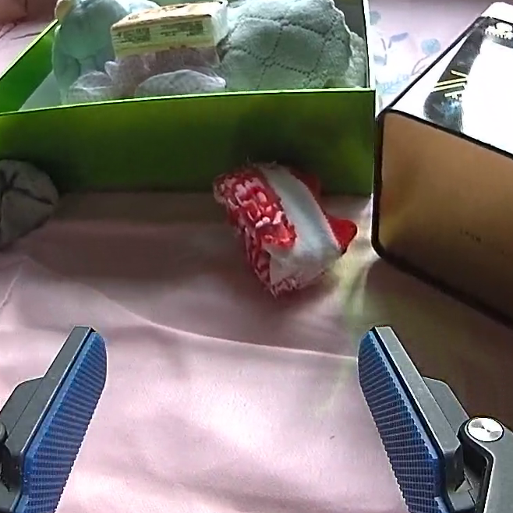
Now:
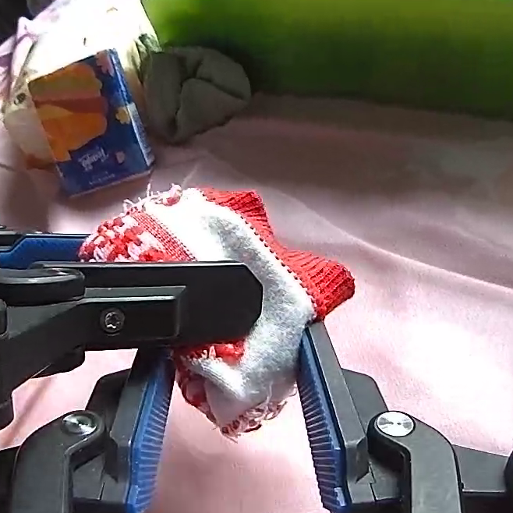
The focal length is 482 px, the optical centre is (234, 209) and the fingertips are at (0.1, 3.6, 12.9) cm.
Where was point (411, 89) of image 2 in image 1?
[194, 179]
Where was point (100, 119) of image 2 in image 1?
out of view
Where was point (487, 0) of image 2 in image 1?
[246, 98]
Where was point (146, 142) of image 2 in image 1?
out of view
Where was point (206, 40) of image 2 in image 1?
[19, 153]
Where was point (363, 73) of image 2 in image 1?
[155, 169]
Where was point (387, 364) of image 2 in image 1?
[176, 419]
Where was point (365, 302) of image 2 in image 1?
[156, 372]
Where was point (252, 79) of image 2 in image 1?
[59, 186]
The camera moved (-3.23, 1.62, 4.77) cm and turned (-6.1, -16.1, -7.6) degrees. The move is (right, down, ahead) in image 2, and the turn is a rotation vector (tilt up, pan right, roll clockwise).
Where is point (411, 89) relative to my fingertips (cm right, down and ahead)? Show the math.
In image 1: (194, 179)
Lens distortion: too large to triangulate
Estimated depth ≈ 23.3 cm
Right of the camera ≈ 9.2 cm
Down from the camera ≈ -6.3 cm
Offset = (right, down, depth) − fingertips = (9.2, -6.3, 23.3) − (0.1, 3.6, 12.9) = (9.1, -9.9, 10.4) cm
Between the fingers? no
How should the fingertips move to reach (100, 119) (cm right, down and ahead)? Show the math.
In image 1: out of view, so can't triangulate
Estimated depth ≈ 24.4 cm
Right of the camera ≈ -7.1 cm
Down from the camera ≈ -4.8 cm
Offset = (right, down, depth) − fingertips = (-7.1, -4.8, 24.4) − (0.1, 3.6, 12.9) = (-7.2, -8.4, 11.5) cm
Between the fingers? no
